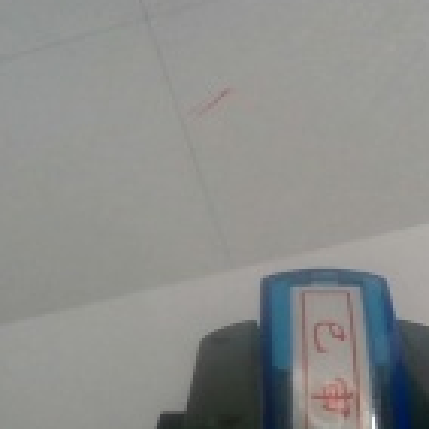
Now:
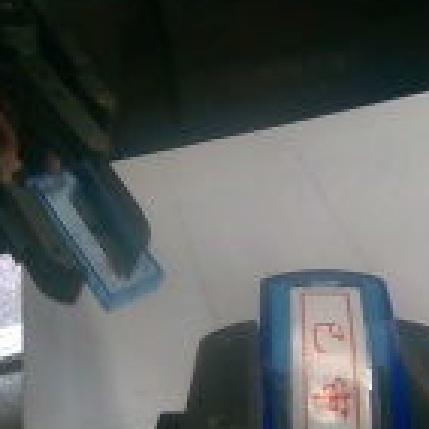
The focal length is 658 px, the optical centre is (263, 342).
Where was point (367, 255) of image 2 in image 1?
out of view
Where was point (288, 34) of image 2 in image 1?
out of view
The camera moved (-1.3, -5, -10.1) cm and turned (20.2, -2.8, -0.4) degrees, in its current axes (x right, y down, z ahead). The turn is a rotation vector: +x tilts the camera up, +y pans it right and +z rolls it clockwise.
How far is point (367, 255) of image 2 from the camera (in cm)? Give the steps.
Same point in image 1: out of view, so can't triangulate
Depth ~ 38.3 cm
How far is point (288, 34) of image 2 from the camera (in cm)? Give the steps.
Same point in image 1: out of view, so can't triangulate
Depth ~ 113.3 cm
